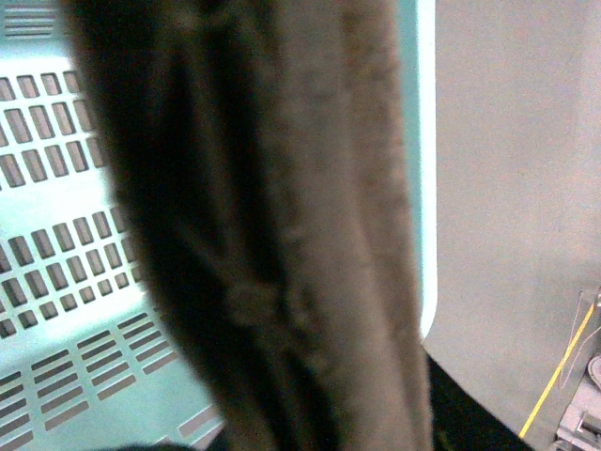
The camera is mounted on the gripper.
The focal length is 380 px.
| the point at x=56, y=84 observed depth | 25.9 centimeters |
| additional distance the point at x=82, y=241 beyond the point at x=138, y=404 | 4.8 centimeters |
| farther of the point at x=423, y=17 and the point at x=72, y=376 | the point at x=72, y=376 |
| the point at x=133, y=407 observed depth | 24.0 centimeters |
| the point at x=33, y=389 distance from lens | 25.7 centimeters |
